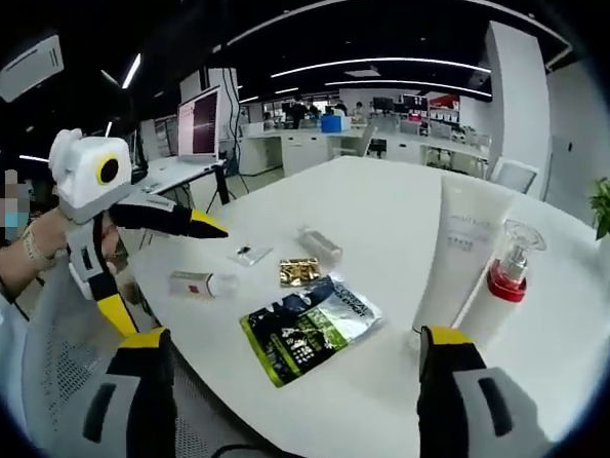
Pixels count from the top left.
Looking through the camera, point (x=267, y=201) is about 24.6 in away.
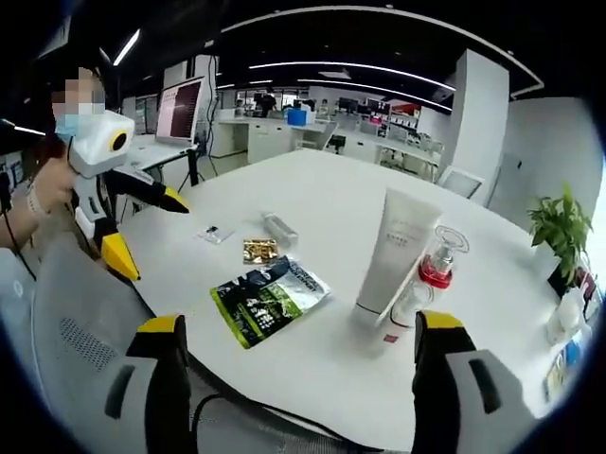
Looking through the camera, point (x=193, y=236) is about 14.7 in away.
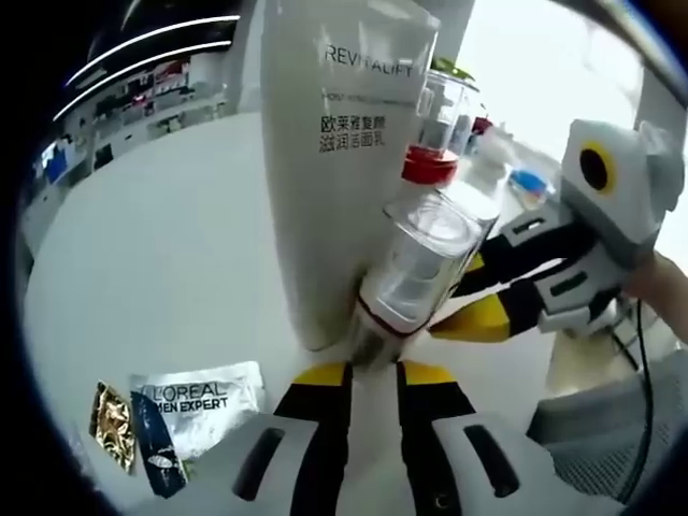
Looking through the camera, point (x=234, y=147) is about 15.5 in away.
